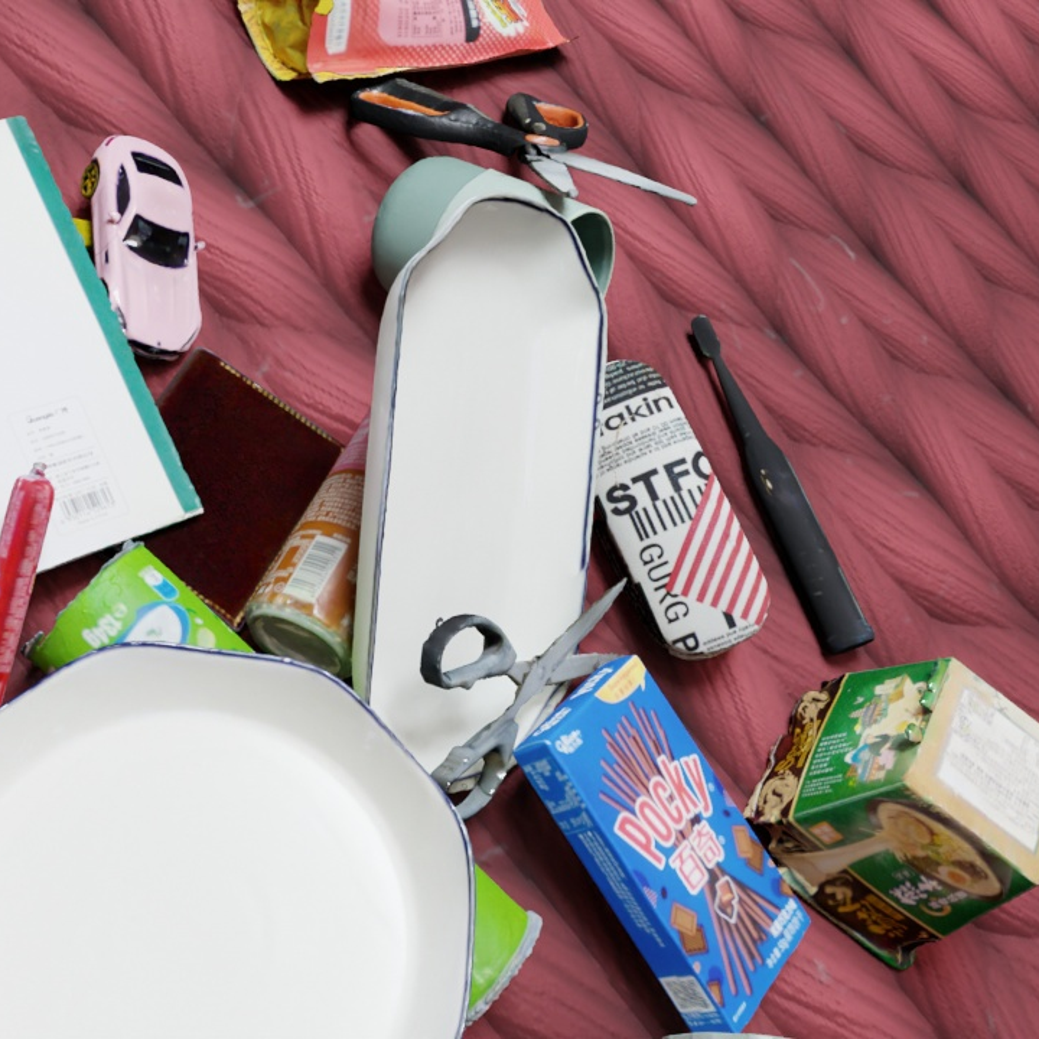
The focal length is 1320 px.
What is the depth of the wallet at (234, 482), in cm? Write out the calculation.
Edge pixels: (269, 391), (162, 560)
Actual size across the line of sight ≈ 9.6 cm
Size in the image = √((269 - 162)² + (560 - 391)²) = 200 px
Distance from the camera = focal length × actual size / size in the image = 1320 × 9.6 / 200 = 63.4 cm
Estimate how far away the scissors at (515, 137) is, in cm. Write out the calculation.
Edge pixels: (377, 84), (696, 202)
Actual size across the line of sight ≈ 18.7 cm
Size in the image = √((696 - 377)² + (202 - 84)²) = 340 px
Distance from the camera = focal length × actual size / size in the image = 1320 × 18.7 / 340 = 72.6 cm
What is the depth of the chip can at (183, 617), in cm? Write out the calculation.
Edge pixels: (78, 593), (510, 983)
Actual size across the line of sight ≈ 24.4 cm
Size in the image = √((510 - 78)² + (983 - 593)²) = 582 px
Distance from the camera = focal length × actual size / size in the image = 1320 × 24.4 / 582 = 55.3 cm
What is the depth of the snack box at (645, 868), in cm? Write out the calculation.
Edge pixels: (564, 699), (761, 1001)
Actual size across the line of sight ≈ 16.7 cm
Size in the image = √((761 - 564)² + (1001 - 699)²) = 361 px
Distance from the camera = focal length × actual size / size in the image = 1320 × 16.7 / 361 = 61.1 cm
